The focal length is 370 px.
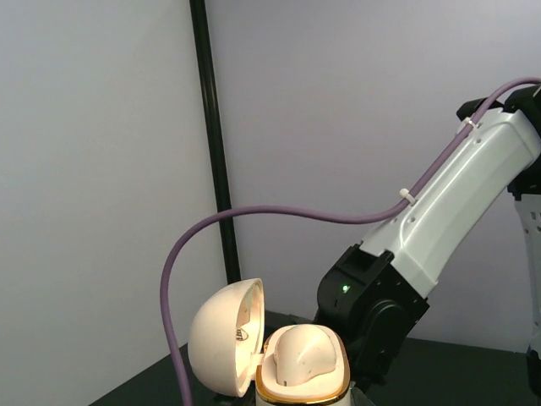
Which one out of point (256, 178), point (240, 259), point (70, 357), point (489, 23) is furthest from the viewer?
point (240, 259)

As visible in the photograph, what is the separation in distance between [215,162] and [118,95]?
0.294 m

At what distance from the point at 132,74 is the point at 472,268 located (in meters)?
0.807

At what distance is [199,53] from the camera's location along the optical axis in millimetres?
964

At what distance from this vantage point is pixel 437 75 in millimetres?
682

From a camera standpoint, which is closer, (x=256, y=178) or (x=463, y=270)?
(x=463, y=270)

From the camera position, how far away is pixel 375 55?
741mm

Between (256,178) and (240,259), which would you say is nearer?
(256,178)

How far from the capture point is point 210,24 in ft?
3.163

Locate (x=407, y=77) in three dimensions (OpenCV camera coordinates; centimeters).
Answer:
(27.4, -25.1, 71.4)

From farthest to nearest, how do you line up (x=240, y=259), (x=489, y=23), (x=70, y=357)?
(x=240, y=259)
(x=70, y=357)
(x=489, y=23)

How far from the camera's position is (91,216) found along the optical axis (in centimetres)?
72.7

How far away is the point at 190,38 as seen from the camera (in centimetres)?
95.1

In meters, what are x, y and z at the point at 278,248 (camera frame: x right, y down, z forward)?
(0.023, 0.117, 0.953)

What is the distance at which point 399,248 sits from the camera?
0.921ft

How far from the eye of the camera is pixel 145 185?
82.8cm

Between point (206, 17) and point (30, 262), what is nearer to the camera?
point (30, 262)

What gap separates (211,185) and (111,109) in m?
0.320

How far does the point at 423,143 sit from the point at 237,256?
57.7cm

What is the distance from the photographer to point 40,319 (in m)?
0.652

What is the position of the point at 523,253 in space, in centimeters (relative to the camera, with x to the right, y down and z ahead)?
(47.4, 9.4, 64.3)

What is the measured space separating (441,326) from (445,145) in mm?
376

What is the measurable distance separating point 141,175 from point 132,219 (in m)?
0.097
